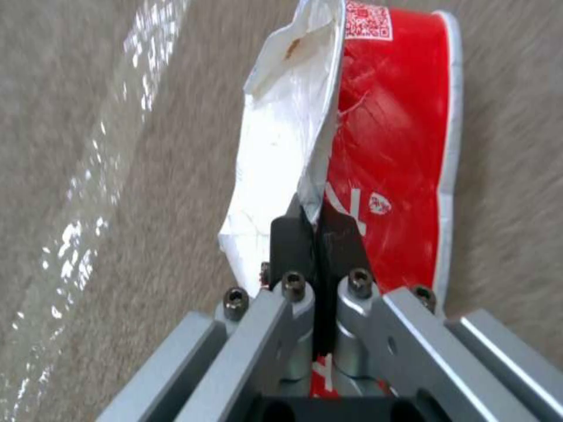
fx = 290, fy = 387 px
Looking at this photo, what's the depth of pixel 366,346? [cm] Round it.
9 centimeters
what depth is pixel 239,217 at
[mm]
149 millimeters
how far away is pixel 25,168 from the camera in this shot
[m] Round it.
0.22 meters
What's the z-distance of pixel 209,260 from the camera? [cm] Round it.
18 centimeters
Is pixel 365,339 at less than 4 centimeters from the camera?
No
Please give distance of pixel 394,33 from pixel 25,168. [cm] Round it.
28 centimeters
